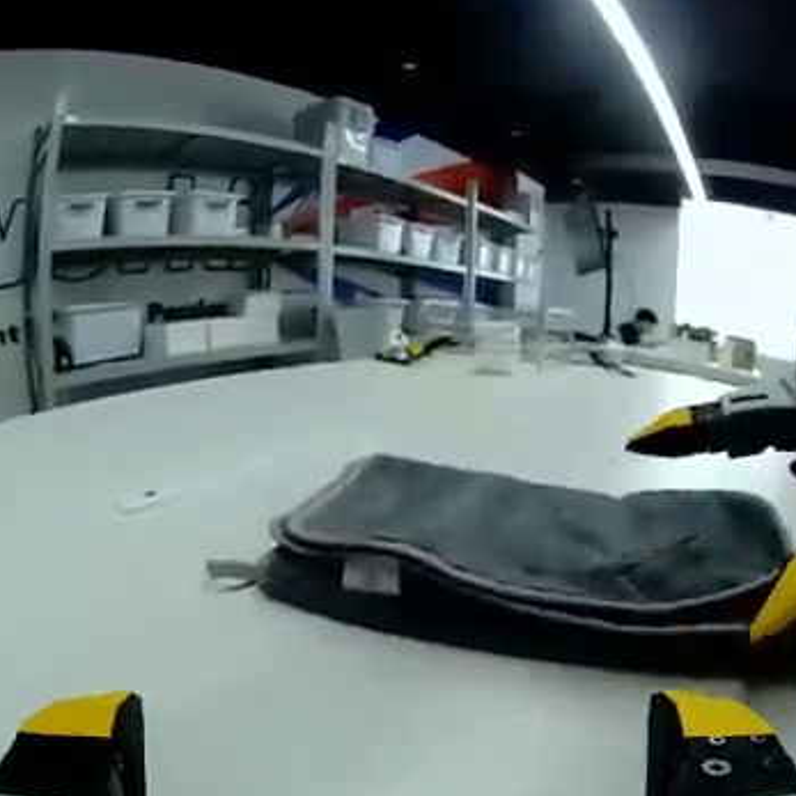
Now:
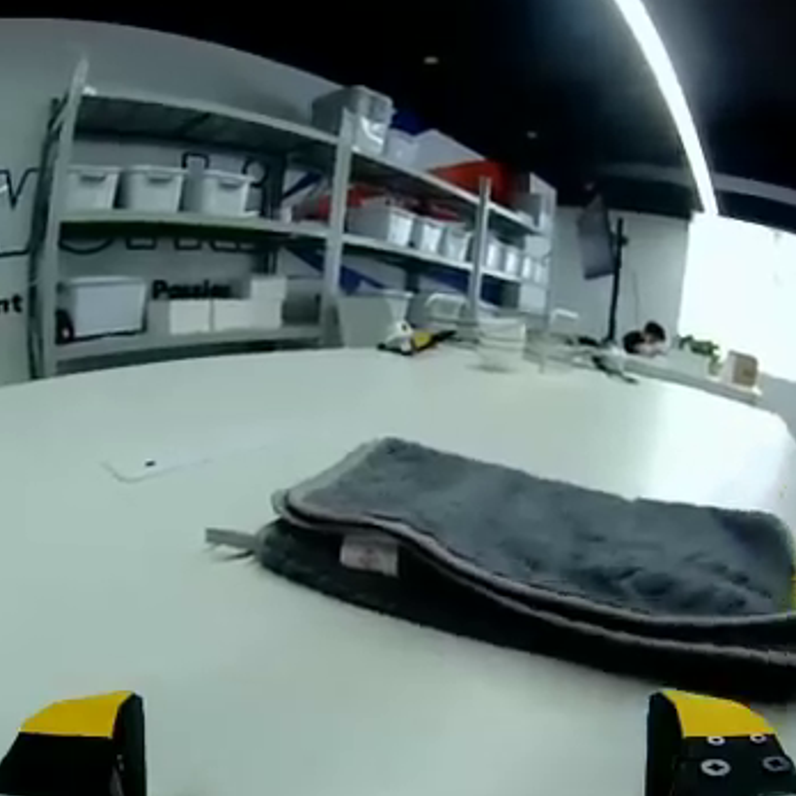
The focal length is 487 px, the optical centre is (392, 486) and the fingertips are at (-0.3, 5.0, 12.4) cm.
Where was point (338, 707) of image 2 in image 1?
[341, 729]
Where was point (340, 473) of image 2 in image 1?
[334, 495]
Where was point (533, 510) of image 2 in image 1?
[528, 515]
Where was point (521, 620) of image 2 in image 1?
[526, 625]
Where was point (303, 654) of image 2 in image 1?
[306, 679]
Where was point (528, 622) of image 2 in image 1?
[532, 626]
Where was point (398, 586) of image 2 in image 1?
[401, 604]
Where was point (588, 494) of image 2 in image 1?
[579, 494]
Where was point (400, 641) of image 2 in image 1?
[404, 658]
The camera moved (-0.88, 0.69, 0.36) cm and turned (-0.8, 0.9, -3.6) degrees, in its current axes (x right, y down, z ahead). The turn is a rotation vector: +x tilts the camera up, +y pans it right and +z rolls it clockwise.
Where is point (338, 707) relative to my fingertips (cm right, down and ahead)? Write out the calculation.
In image 1: (341, 729)
Lens distortion: too large to triangulate
Depth by eye: about 17.2 cm
Right of the camera: about -2.1 cm
Down from the camera: about 8.5 cm
Offset = (right, down, depth) - fingertips = (-2.1, 8.5, 17.2) - (-0.3, 5.0, 12.4) = (-1.8, 3.5, 4.8) cm
Would the fingertips close on that exact spot? no
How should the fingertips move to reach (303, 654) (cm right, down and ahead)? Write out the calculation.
In image 1: (306, 679)
Lens distortion: too large to triangulate
Depth by eye: about 19.9 cm
Right of the camera: about -3.8 cm
Down from the camera: about 7.3 cm
Offset = (right, down, depth) - fingertips = (-3.8, 7.3, 19.9) - (-0.3, 5.0, 12.4) = (-3.5, 2.3, 7.5) cm
Would the fingertips close on that exact spot? no
